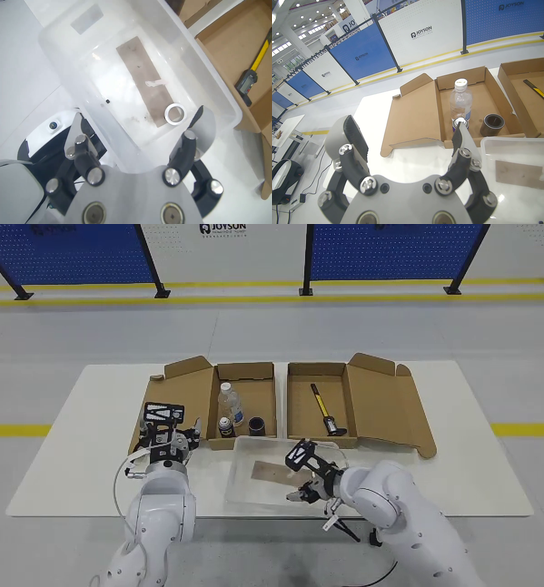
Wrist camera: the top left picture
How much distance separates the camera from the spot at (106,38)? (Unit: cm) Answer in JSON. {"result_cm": 23.9}
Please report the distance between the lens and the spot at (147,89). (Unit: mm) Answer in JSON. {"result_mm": 240}
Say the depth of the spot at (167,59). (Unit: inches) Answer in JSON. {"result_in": 9.2}
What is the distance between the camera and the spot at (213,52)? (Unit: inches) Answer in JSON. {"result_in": 9.0}
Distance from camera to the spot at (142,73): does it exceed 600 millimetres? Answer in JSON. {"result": false}
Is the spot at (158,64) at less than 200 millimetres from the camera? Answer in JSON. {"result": false}
